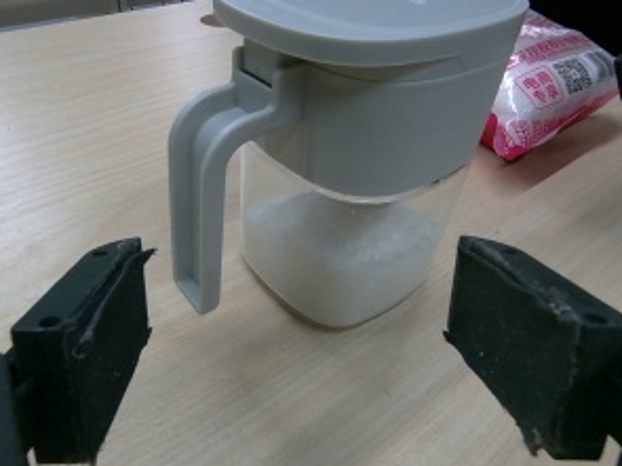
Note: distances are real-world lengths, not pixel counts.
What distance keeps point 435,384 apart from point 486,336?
9.2 cm

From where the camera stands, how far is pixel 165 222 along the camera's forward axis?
22.5 centimetres

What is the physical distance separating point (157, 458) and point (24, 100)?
11.35 inches

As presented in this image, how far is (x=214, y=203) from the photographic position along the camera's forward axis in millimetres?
129

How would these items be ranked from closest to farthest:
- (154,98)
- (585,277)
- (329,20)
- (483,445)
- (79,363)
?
(79,363) < (329,20) < (483,445) < (585,277) < (154,98)

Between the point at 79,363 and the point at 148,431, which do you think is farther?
the point at 148,431

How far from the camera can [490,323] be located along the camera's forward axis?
0.087m

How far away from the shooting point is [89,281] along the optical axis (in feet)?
0.251

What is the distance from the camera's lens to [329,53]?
10.6cm

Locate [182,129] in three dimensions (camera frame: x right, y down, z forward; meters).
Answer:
(-0.037, -0.030, 0.129)

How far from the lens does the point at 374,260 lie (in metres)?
0.169

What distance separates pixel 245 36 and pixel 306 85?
2.0 cm

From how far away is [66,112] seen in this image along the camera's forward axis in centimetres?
30.0

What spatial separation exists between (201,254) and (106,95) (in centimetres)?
24.8

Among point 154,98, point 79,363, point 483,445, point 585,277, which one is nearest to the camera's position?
point 79,363

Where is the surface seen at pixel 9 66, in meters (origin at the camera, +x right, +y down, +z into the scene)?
(-0.250, -0.138, 0.353)

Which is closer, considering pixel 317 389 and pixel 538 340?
pixel 538 340

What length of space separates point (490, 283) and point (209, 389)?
10.9 cm

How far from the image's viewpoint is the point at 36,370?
0.063 meters

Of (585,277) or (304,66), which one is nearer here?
(304,66)

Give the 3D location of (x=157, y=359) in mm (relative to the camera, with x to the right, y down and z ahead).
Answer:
(-57, 47, 165)

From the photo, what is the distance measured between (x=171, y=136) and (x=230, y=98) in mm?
21

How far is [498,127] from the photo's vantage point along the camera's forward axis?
0.280 metres
